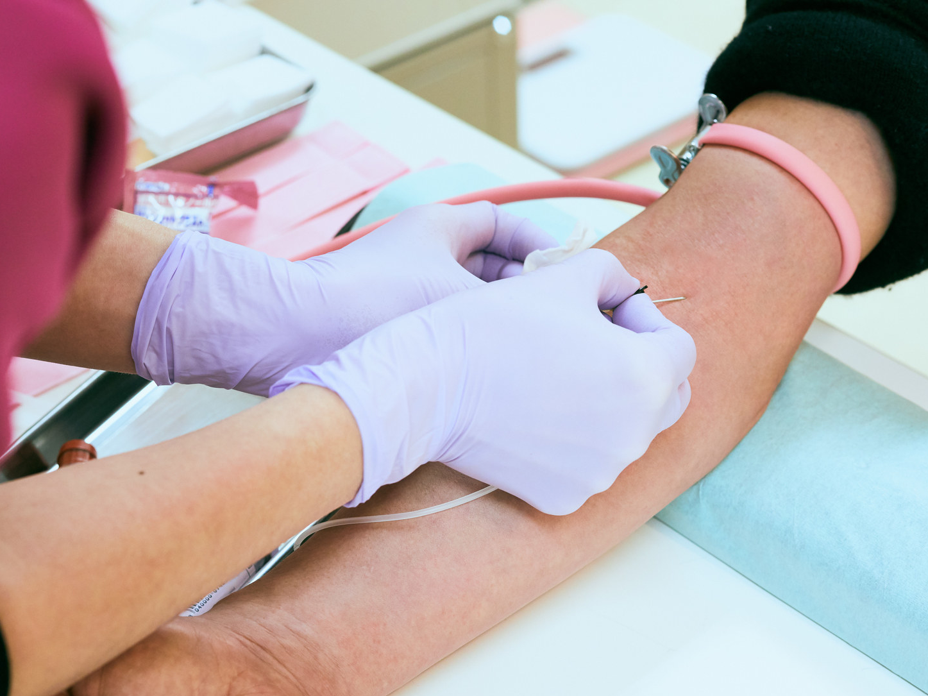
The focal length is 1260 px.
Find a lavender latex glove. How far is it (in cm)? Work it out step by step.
Location: (516, 383)
Edge pixels: (276, 392), (696, 359)
Size in the image = √((696 - 276)² + (392 - 359)²) = 421 px
Physical size ≈ 17.0 cm
Depth = focal length × physical size / size in the image = 1260 × 17.0 / 421 = 50.9 cm
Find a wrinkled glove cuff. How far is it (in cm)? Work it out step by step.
Location: (157, 315)
Edge pixels: (147, 378), (177, 234)
Size in the image = √((177 - 147)² + (378 - 234)²) = 147 px
Physical size ≈ 6.3 cm
Depth = focal length × physical size / size in the image = 1260 × 6.3 / 147 = 54.0 cm
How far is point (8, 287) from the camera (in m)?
0.31
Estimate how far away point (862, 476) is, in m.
0.53
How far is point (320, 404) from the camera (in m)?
0.46
